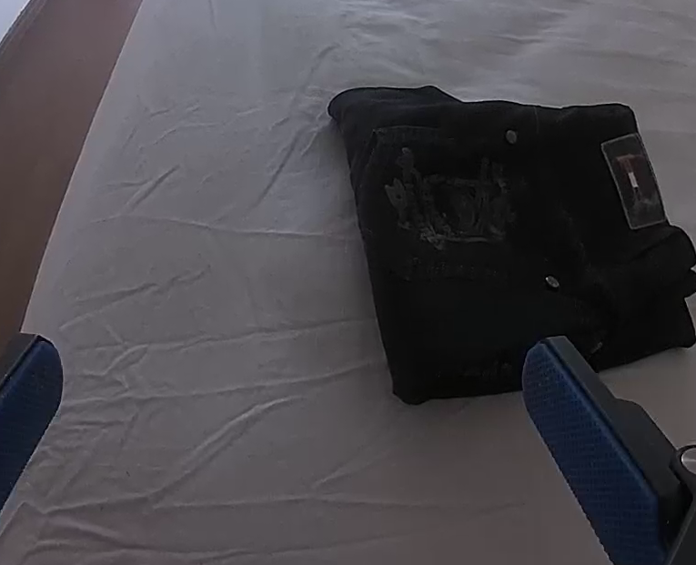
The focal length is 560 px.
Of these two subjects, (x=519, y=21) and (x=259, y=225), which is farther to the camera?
(x=519, y=21)

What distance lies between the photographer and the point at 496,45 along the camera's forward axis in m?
0.566

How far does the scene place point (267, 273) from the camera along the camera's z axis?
38.7 centimetres

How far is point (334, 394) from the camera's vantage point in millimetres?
346

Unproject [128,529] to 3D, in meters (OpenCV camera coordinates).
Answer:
(-0.120, 0.147, 0.285)

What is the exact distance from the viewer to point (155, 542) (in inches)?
11.19

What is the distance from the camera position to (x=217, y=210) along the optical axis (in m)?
0.413

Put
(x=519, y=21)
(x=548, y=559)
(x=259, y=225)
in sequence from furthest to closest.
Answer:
(x=519, y=21), (x=259, y=225), (x=548, y=559)

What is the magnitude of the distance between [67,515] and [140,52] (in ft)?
1.443

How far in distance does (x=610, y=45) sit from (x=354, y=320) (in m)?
0.503

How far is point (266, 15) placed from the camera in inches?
22.17

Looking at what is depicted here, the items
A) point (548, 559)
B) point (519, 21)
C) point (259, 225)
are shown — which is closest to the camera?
point (548, 559)

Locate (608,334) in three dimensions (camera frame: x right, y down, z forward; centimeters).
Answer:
(18.2, 4.2, 36.5)

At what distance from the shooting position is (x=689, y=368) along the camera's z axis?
37.3cm

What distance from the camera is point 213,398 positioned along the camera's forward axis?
0.336 metres

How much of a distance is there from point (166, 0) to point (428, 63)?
313 millimetres

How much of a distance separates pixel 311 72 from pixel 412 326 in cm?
29.1

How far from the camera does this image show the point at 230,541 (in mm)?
291

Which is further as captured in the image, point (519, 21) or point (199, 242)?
point (519, 21)

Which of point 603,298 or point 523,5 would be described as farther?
point 523,5

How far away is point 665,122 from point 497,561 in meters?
0.479

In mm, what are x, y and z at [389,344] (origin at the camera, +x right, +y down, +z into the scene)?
(26, 39, 348)

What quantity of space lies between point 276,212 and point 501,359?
19.6 cm
